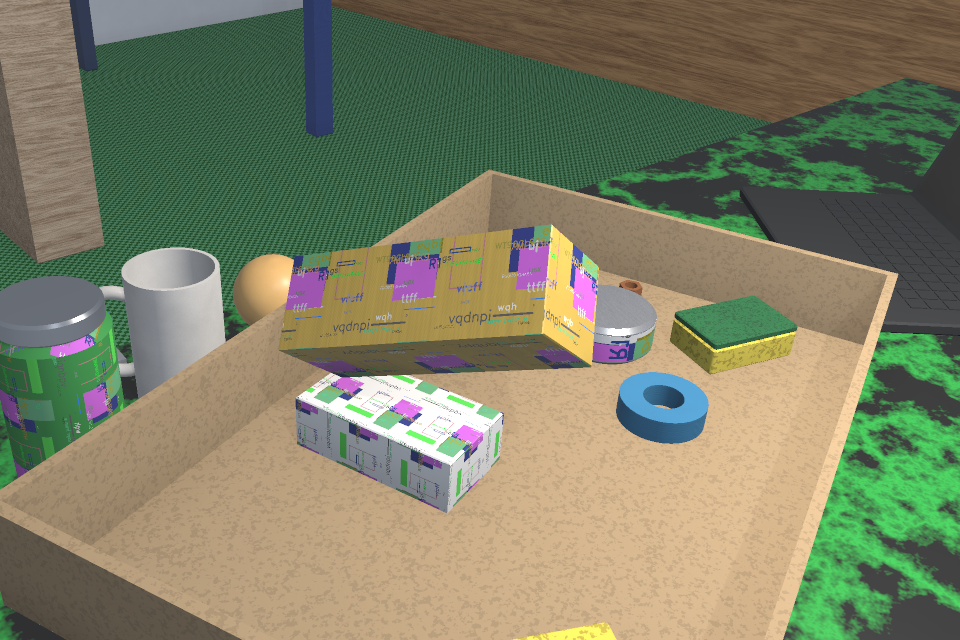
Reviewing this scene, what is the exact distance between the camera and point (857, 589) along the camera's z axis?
60.6 cm

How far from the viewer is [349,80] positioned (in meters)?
3.569

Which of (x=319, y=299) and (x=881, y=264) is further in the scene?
(x=881, y=264)

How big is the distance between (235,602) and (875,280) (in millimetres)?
595

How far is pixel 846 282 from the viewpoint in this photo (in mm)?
849

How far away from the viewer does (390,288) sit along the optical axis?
0.604 meters

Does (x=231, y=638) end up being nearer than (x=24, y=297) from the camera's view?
Yes

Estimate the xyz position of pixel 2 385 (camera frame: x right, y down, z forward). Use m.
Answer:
(-0.287, 0.039, 0.577)

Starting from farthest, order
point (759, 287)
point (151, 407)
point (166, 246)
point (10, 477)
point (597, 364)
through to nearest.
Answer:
point (166, 246) > point (759, 287) > point (597, 364) > point (10, 477) > point (151, 407)

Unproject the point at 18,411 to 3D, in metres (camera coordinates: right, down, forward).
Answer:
(-0.279, 0.055, 0.581)

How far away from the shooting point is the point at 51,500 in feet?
1.800

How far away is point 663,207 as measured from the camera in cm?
111.9

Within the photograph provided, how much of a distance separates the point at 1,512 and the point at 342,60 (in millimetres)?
3484

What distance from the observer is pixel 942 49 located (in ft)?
9.986

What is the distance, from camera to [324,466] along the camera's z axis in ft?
2.197

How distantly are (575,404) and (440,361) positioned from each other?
0.571 ft

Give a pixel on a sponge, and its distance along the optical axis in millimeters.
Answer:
(732,334), 805 millimeters

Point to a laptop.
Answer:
(883,238)

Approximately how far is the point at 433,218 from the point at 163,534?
392mm
